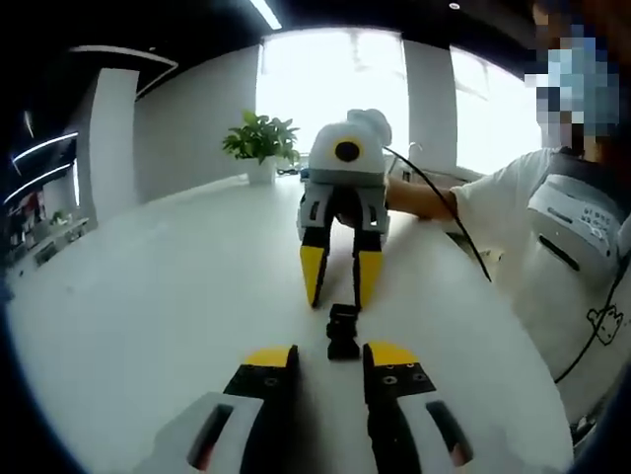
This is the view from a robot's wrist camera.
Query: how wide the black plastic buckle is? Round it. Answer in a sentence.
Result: The real-world width of the black plastic buckle is close to 0.02 metres.
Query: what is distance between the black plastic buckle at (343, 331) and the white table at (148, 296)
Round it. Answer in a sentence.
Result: As the crow flies, the black plastic buckle to the white table is 0.21 metres.
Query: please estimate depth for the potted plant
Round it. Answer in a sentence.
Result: From where the picture was taken, the potted plant is about 0.82 metres away.
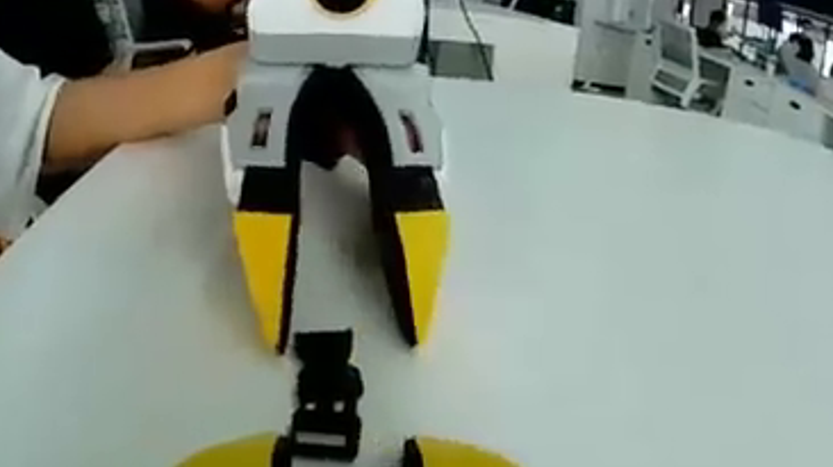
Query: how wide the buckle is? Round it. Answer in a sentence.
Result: The real-world width of the buckle is close to 0.02 metres.
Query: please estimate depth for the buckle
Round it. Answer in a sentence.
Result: From where the picture was taken, the buckle is about 0.15 metres away.
